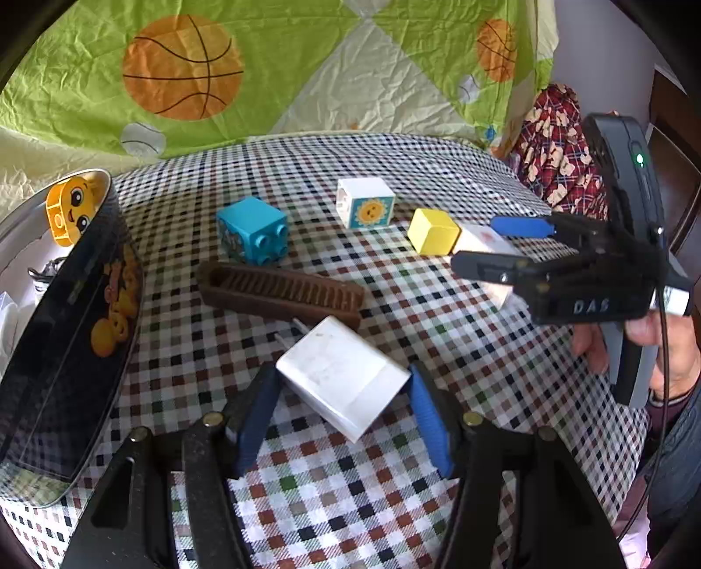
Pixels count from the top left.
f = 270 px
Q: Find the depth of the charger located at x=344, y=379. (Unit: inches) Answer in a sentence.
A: The camera is separated from the charger located at x=344, y=379 by 4.1 inches.
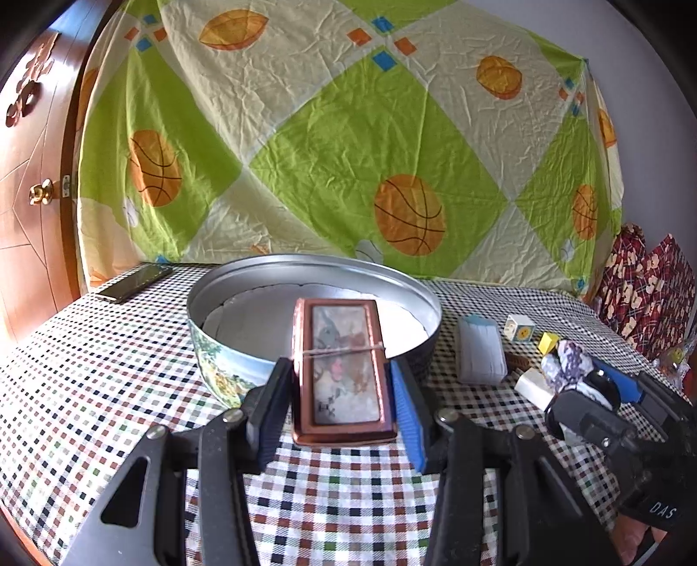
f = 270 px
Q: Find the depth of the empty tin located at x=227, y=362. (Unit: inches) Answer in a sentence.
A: The camera is separated from the empty tin located at x=227, y=362 by 6.4 inches.
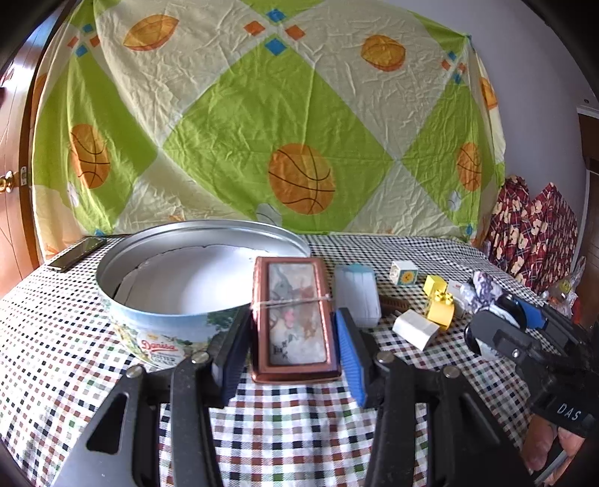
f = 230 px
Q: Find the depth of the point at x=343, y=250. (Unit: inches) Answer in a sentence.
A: The camera is separated from the point at x=343, y=250 by 18.6 inches.
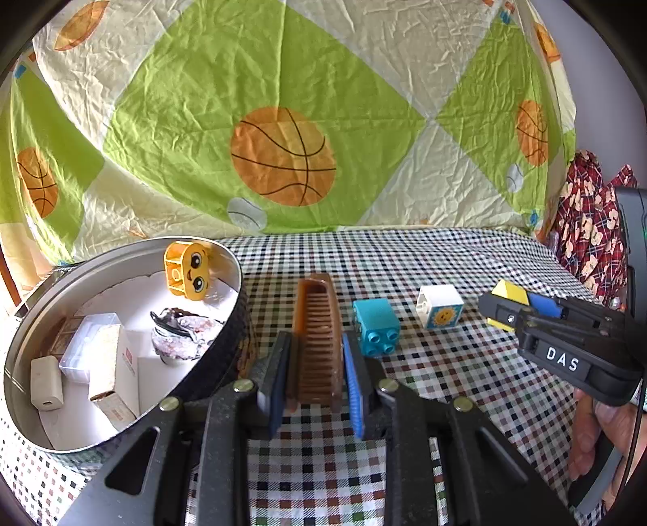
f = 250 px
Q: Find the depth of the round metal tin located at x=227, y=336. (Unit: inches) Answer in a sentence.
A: The camera is separated from the round metal tin located at x=227, y=336 by 5.3 inches.
